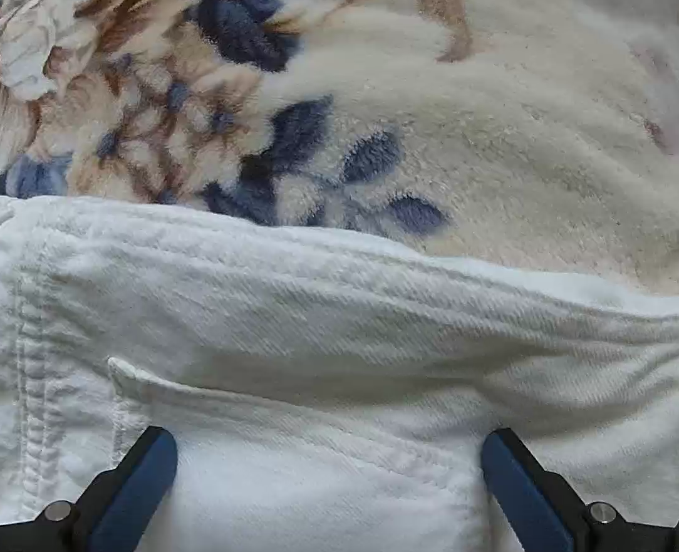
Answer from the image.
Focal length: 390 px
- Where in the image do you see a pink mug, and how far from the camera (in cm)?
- The camera can't see the pink mug from here.
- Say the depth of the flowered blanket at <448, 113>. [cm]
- 12.6 cm
